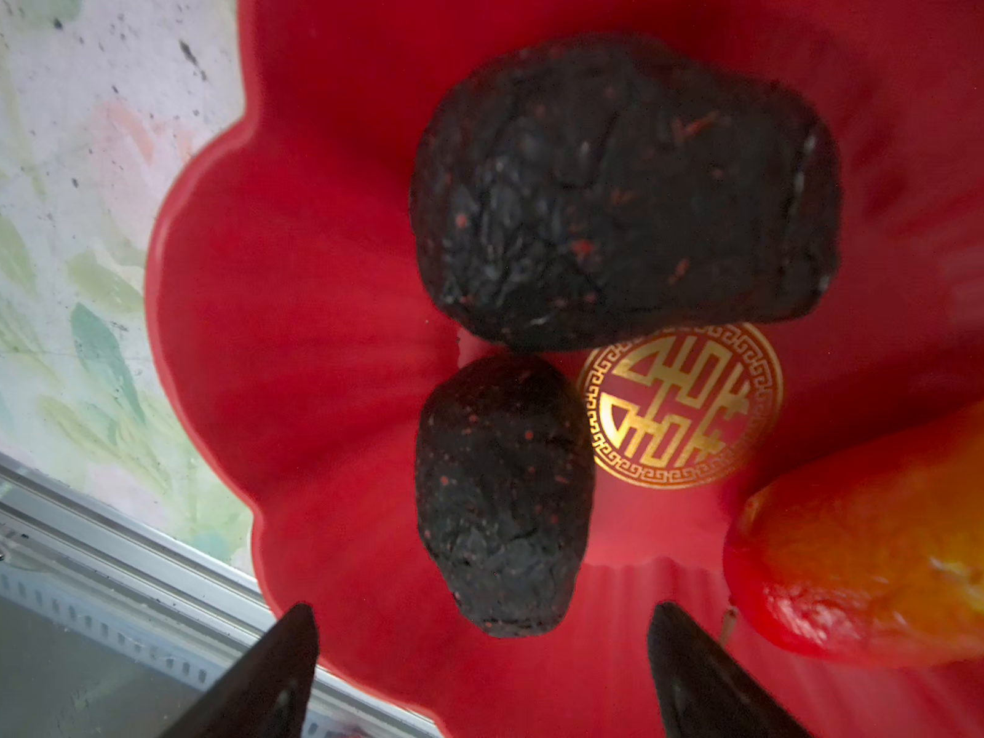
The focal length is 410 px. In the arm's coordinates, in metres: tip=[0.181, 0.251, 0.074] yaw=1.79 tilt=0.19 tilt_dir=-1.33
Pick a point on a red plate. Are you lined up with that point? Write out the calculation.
Red plate: at (301, 319)
Going straight down, the gripper lands at: (493, 587)
Error right in the picture ~ -0.053 m
Error up in the picture ~ 0.055 m
Picture right, in the arm's axes = (cos(yaw), sin(yaw)) = (cos(1.79), sin(1.79)) = (-0.217, 0.976)
Picture up, in the arm's axes = (-sin(yaw), cos(yaw)) = (-0.976, -0.217)
Move = error right * picture right + error up * picture up = -0.053 * (-0.217, 0.976) + 0.055 * (-0.976, -0.217) = (-0.042, -0.064) m
New position = tip + move = (0.181, 0.251) + (-0.042, -0.064) = (0.139, 0.187) m
Length of the move = sqrt((-0.042)**2 + (-0.064)**2) = 0.077 m
Lined up (within 0.02 m)? 0.077 >= 0.02, so no
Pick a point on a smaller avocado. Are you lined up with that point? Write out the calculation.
Smaller avocado: at (505, 499)
Going straight down, the gripper lands at: (493, 587)
Error right in the picture ~ 0.003 m
Error up in the picture ~ 0.027 m
Picture right, in the arm's axes = (cos(yaw), sin(yaw)) = (cos(1.79), sin(1.79)) = (-0.217, 0.976)
Picture up, in the arm's axes = (-sin(yaw), cos(yaw)) = (-0.976, -0.217)
Move = error right * picture right + error up * picture up = 0.003 * (-0.217, 0.976) + 0.027 * (-0.976, -0.217) = (-0.027, -0.003) m
New position = tip + move = (0.181, 0.251) + (-0.027, -0.003) = (0.154, 0.248) m
Length of the move = sqrt((-0.027)**2 + (-0.003)**2) = 0.027 m
Lined up (within 0.02 m)? 0.027 >= 0.02, so no
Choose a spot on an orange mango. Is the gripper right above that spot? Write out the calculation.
Orange mango: at (912, 529)
Going straight down, the gripper lands at: (493, 587)
Error right in the picture ~ 0.092 m
Error up in the picture ~ 0.021 m
Picture right, in the arm's axes = (cos(yaw), sin(yaw)) = (cos(1.79), sin(1.79)) = (-0.217, 0.976)
Picture up, in the arm's axes = (-sin(yaw), cos(yaw)) = (-0.976, -0.217)
Move = error right * picture right + error up * picture up = 0.092 * (-0.217, 0.976) + 0.021 * (-0.976, -0.217) = (-0.040, 0.085) m
New position = tip + move = (0.181, 0.251) + (-0.040, 0.085) = (0.141, 0.336) m
Length of the move = sqrt((-0.040)**2 + 0.085**2) = 0.094 m
Lined up (within 0.02 m)? 0.094 >= 0.02, so no
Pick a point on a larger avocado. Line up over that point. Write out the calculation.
Larger avocado: at (627, 193)
Going straight down, the gripper lands at: (493, 587)
Error right in the picture ~ 0.019 m
Error up in the picture ~ 0.085 m
Picture right, in the arm's axes = (cos(yaw), sin(yaw)) = (cos(1.79), sin(1.79)) = (-0.217, 0.976)
Picture up, in the arm's axes = (-sin(yaw), cos(yaw)) = (-0.976, -0.217)
Move = error right * picture right + error up * picture up = 0.019 * (-0.217, 0.976) + 0.085 * (-0.976, -0.217) = (-0.087, 0.000) m
New position = tip + move = (0.181, 0.251) + (-0.087, 0.000) = (0.094, 0.251) m
Length of the move = sqrt((-0.087)**2 + 0.000**2) = 0.087 m
Already lined up (within 0.02 m)? 0.087 >= 0.02, so no
